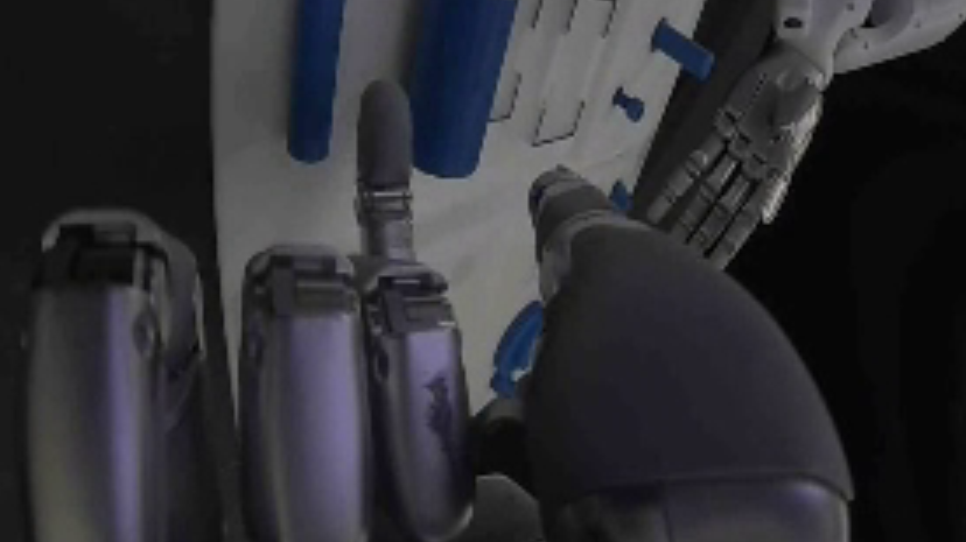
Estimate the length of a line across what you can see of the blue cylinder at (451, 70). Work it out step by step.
Actual size ≈ 3.0 cm
Edges: (413, 63), (499, 80)
Apparent size = √((499 − 413)² + (80 − 63)²) = 88 px
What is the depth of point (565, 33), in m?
0.23
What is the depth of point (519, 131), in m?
0.24
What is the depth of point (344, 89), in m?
0.15
